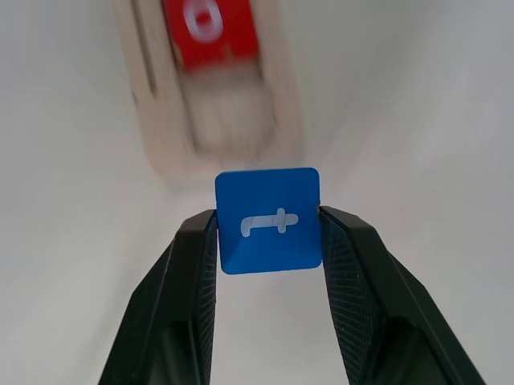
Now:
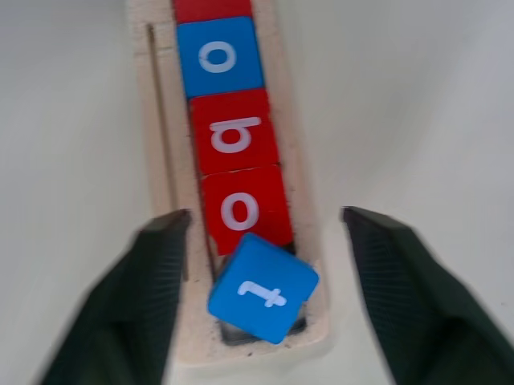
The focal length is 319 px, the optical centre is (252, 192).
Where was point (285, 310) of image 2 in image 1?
moved
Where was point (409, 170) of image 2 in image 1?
out of view
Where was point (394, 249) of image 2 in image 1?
on the gripper
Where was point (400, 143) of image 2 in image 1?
out of view
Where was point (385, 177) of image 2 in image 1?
out of view
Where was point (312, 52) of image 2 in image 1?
out of view
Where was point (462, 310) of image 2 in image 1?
on the gripper
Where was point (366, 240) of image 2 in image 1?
on the gripper
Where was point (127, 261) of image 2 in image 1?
on the gripper
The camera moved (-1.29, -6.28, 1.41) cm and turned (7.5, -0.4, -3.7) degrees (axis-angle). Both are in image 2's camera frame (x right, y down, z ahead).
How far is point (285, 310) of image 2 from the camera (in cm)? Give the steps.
In image 1: it moved, so can't triangulate
Depth by eye ≈ 10.5 cm
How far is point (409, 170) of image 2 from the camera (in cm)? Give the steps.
In image 1: out of view, so can't triangulate
Depth by eye ≈ 13.5 cm
